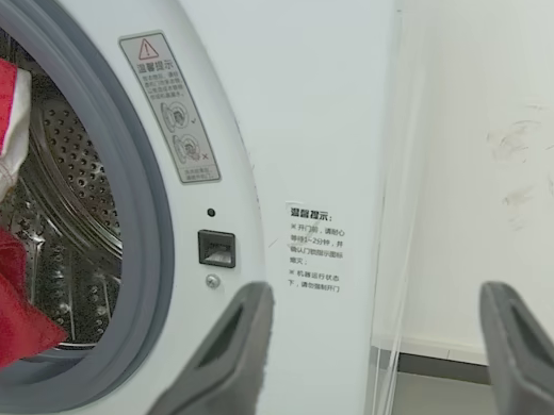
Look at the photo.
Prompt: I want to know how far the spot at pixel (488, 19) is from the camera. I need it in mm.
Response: It's 778mm away.

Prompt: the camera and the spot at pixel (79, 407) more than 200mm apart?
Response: yes

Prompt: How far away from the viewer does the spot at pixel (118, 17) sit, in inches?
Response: I'd say 11.9in.

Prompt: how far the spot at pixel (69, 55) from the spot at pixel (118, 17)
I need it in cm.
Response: Approximately 3.7cm.

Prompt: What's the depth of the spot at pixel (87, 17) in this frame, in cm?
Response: Looks like 30.8cm.

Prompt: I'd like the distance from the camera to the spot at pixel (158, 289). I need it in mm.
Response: Roughly 349mm.

